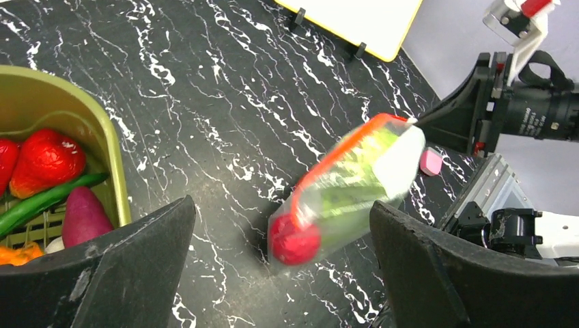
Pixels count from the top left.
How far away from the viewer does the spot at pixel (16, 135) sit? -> 30.7 centimeters.
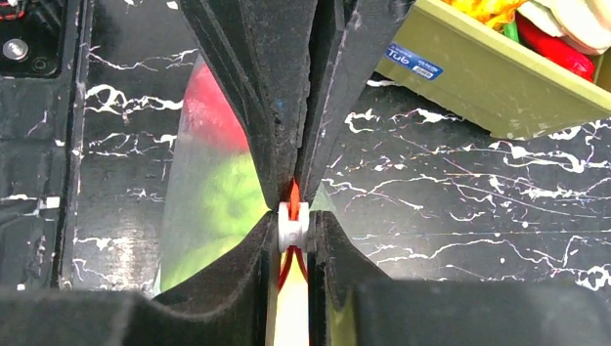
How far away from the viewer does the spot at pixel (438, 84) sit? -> 38.8 centimeters.
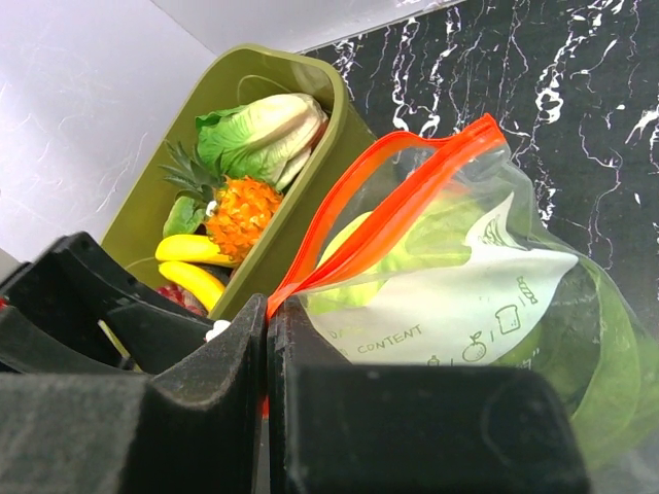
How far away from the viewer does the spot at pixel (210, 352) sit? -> 9.3 centimeters.
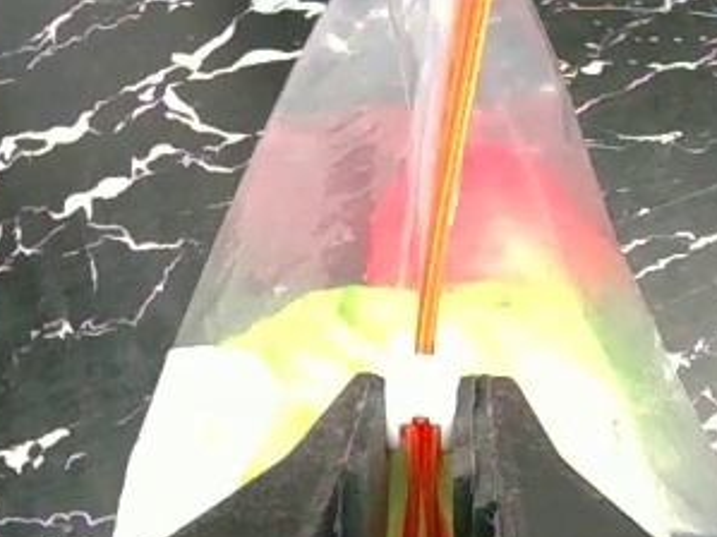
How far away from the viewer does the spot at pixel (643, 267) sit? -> 42.0 centimeters.
